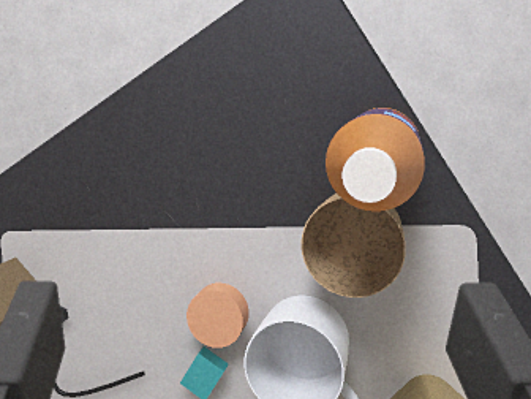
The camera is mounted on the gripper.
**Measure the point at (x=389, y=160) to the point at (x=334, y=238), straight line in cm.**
22

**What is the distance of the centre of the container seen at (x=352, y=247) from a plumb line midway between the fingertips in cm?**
8

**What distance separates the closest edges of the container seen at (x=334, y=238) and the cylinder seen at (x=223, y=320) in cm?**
9

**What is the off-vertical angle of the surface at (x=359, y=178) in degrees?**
90

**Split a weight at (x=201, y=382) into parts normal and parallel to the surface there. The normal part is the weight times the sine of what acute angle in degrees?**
90

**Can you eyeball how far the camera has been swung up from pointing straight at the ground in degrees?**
16

